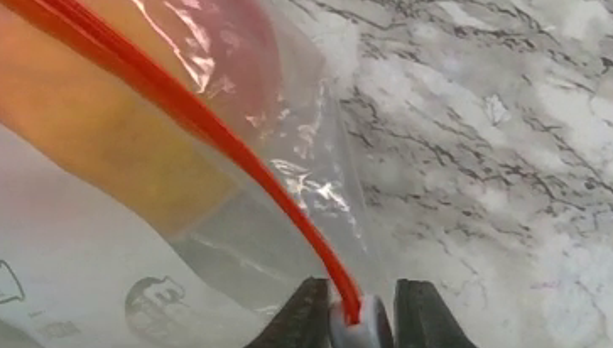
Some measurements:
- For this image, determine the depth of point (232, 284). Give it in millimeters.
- ~167 millimeters
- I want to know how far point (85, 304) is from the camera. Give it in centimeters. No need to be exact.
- ~17 centimeters
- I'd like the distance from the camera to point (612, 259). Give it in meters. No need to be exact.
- ~0.25 meters
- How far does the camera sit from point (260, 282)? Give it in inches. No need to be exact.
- ~7 inches
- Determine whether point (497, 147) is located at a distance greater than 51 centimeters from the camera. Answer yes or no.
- No
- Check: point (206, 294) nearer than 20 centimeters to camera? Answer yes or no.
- Yes
